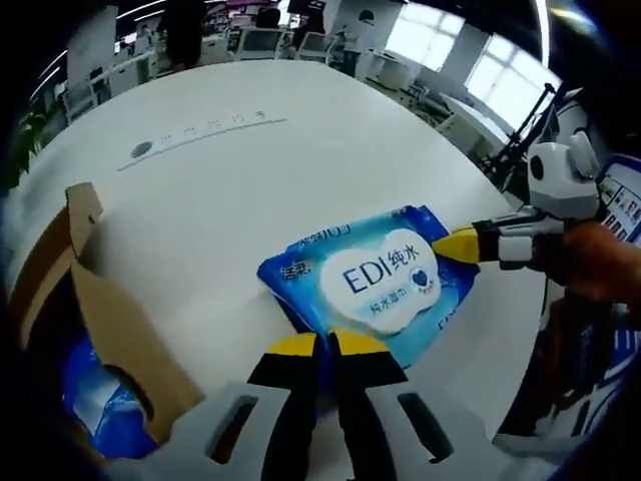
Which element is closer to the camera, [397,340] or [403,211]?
[397,340]

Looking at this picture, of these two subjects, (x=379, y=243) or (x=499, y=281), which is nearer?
(x=379, y=243)

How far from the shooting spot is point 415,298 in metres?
0.148

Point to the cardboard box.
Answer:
[94,311]

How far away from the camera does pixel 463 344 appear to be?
0.562ft

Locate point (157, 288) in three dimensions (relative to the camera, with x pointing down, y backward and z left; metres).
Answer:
(0.043, -0.134, 0.146)

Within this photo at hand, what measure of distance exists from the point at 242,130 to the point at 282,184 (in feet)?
0.453

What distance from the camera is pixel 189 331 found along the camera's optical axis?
12.6 centimetres

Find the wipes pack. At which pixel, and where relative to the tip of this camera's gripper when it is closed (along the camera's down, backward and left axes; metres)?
(373, 292), offset (-0.013, -0.019, -0.034)

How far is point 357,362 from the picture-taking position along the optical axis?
0.248 ft

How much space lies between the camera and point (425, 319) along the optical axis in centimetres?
14.3

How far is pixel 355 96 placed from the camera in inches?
18.87

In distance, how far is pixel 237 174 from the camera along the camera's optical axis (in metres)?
0.222

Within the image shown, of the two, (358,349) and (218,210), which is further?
(218,210)

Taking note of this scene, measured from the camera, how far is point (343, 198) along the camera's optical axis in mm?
240

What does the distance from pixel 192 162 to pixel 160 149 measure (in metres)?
0.080

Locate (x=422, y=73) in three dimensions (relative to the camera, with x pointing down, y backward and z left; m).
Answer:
(-3.529, -3.176, -2.008)

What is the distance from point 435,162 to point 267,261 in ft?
1.247

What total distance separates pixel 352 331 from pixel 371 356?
4.5 cm
